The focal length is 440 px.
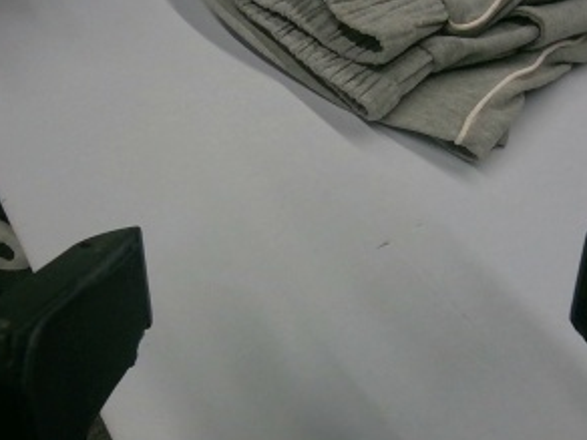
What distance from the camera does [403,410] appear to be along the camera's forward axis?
0.15m

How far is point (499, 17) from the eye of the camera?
0.21 metres

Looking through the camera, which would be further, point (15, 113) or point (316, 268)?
point (15, 113)

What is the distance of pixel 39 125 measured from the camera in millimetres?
226

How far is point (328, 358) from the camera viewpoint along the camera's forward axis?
0.16m

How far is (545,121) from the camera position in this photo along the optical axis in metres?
0.21

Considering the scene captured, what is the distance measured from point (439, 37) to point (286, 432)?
0.18m

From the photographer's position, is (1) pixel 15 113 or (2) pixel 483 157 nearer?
(2) pixel 483 157

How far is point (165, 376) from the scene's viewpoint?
0.16 metres

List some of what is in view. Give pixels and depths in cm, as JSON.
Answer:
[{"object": "garment", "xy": [441, 45], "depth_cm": 20.0}]

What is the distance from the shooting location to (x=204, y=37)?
0.26 metres

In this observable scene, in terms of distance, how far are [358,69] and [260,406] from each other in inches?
6.05

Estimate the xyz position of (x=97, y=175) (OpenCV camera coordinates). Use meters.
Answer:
(-0.090, -0.020, 0.207)

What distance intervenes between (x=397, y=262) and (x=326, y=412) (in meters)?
0.06

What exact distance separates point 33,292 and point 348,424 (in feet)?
0.37

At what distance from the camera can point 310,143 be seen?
0.21m

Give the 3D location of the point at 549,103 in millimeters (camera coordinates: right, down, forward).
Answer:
(136, -62, 222)

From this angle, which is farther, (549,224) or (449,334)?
(549,224)
